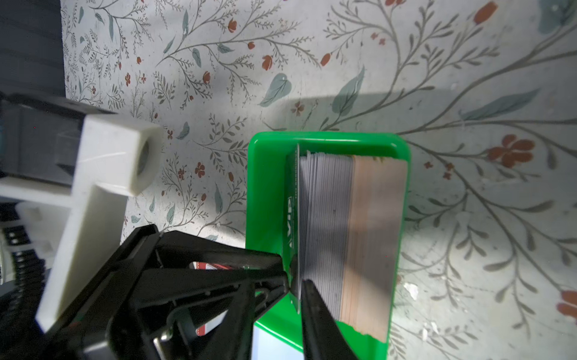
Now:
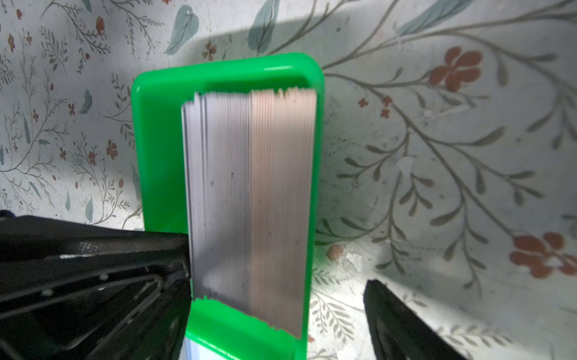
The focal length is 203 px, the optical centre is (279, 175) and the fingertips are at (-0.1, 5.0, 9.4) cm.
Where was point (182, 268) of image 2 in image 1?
[282, 285]
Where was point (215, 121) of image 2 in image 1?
[323, 173]
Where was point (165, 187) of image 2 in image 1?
[264, 214]
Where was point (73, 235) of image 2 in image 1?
[209, 249]
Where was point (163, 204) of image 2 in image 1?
[261, 226]
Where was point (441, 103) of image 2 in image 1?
[497, 175]
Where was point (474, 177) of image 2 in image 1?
[526, 236]
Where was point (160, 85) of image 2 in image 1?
[276, 141]
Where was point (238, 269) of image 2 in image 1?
[333, 282]
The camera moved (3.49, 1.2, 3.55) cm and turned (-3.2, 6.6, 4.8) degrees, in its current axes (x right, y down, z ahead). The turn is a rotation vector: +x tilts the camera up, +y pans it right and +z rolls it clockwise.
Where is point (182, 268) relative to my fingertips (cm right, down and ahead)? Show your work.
Same point in image 1: (282, 285)
Lens distortion: small
With the camera's turn undone = (282, 285) rotated by (3.2, -6.6, -4.8) degrees = (267, 271)
Shift in x = 267 - 182 = 85 px
Pixels from centre = 267 - 279 = -12 px
Depth = (focal length * move right - pixels from centre * move ahead) / shift = (203 * 3.49 - (-12) * 3.55) / 85 = (708.47 - (-42.6)) / 85 = 751.07 / 85 = 8.8 cm
Right of the camera ≈ -4.2 cm
Down from the camera ≈ 3.8 cm
From the fingertips = (right, down, depth) - fingertips = (-4.2, 3.8, 8.8) - (-0.1, 5.0, 9.4) = (-4.1, -1.2, -0.6) cm
Would the fingertips close on that exact spot? maybe
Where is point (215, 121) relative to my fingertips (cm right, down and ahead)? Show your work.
Same point in image 1: (323, 173)
Lens distortion: small
With the camera's turn undone = (323, 173) rotated by (3.2, -6.6, -4.8) degrees = (298, 159)
Shift in x = 298 - 215 = 83 px
Pixels from centre = 298 - 279 = 19 px
Depth = (focal length * move right - pixels from centre * move ahead) / shift = (203 * 3.49 - 19 * 3.55) / 83 = (708.47 - 67.45) / 83 = 641.02 / 83 = 7.7 cm
Right of the camera ≈ -2.4 cm
Down from the camera ≈ -1.9 cm
From the fingertips = (right, down, depth) - fingertips = (-2.4, -1.9, 7.7) - (-0.1, 5.0, 9.4) = (-2.3, -6.9, -1.7) cm
Would the fingertips close on that exact spot? no
